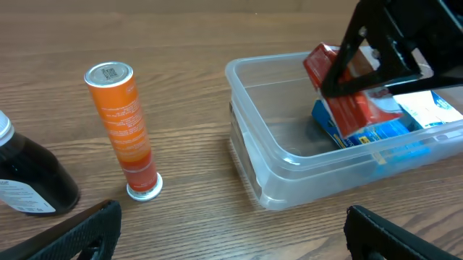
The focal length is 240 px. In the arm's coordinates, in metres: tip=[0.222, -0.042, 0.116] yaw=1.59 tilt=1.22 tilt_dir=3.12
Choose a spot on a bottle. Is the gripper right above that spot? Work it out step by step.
Bottle: at (29, 180)
Spot straight below the gripper: below the image
Error right in the image ≈ -0.142 m
Error up in the image ≈ 0.049 m
Image right, in the arm's axes = (cos(yaw), sin(yaw)) = (cos(1.59), sin(1.59)) = (-0.019, 1.000)
Image up, in the arm's axes = (-sin(yaw), cos(yaw)) = (-1.000, -0.019)
Move = error right × image right + error up × image up = -0.142 × (-0.019, 1.000) + 0.049 × (-1.000, -0.019) = (-0.046, -0.143) m
Goal = tip + move = (0.222, -0.042) + (-0.046, -0.143) = (0.176, -0.185) m
Length of the move = √((-0.046)² + (-0.143)²) = 0.150 m
Lined up (within 0.02 m)? 0.150 ≥ 0.02, so no
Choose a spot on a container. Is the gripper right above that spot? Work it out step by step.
Container: at (289, 180)
Spot straight below the gripper: below the image
Error right in the image ≈ 0.052 m
Error up in the image ≈ 0.058 m
Image right, in the arm's axes = (cos(yaw), sin(yaw)) = (cos(1.59), sin(1.59)) = (-0.019, 1.000)
Image up, in the arm's axes = (-sin(yaw), cos(yaw)) = (-1.000, -0.019)
Move = error right × image right + error up × image up = 0.052 × (-0.019, 1.000) + 0.058 × (-1.000, -0.019) = (-0.059, 0.051) m
Goal = tip + move = (0.222, -0.042) + (-0.059, 0.051) = (0.163, 0.009) m
Length of the move = √((-0.059)² + 0.051²) = 0.078 m
Lined up (within 0.02 m)? 0.078 ≥ 0.02, so no
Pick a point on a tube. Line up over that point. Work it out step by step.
Tube: at (123, 126)
Spot straight below the gripper: below the image
Error right in the image ≈ -0.071 m
Error up in the image ≈ 0.069 m
Image right, in the arm's axes = (cos(yaw), sin(yaw)) = (cos(1.59), sin(1.59)) = (-0.019, 1.000)
Image up, in the arm's axes = (-sin(yaw), cos(yaw)) = (-1.000, -0.019)
Move = error right × image right + error up × image up = -0.071 × (-0.019, 1.000) + 0.069 × (-1.000, -0.019) = (-0.068, -0.072) m
Goal = tip + move = (0.222, -0.042) + (-0.068, -0.072) = (0.154, -0.114) m
Length of the move = √((-0.068)² + (-0.072)²) = 0.099 m
Lined up before the move (within 0.02 m)? 0.099 ≥ 0.02, so no
